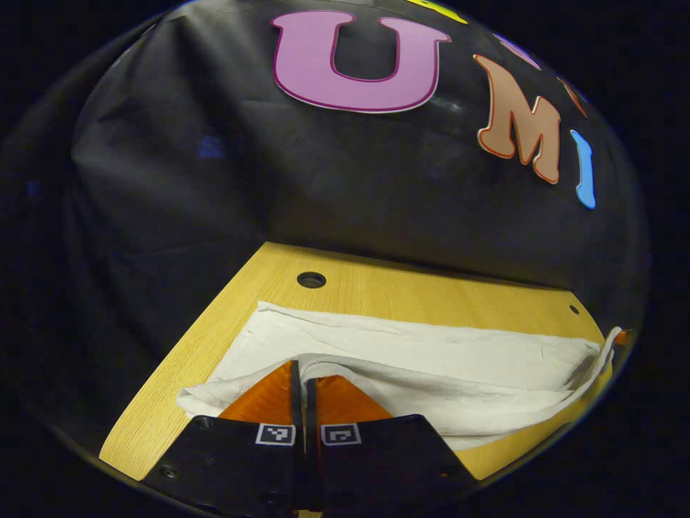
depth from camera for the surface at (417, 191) That's 32.4 cm.
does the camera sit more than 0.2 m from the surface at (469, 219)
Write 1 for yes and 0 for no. 1
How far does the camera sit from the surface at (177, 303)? 42.4 cm.
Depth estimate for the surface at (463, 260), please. 39.4 cm, roughly.
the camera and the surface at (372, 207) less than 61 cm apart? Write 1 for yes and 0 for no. 1
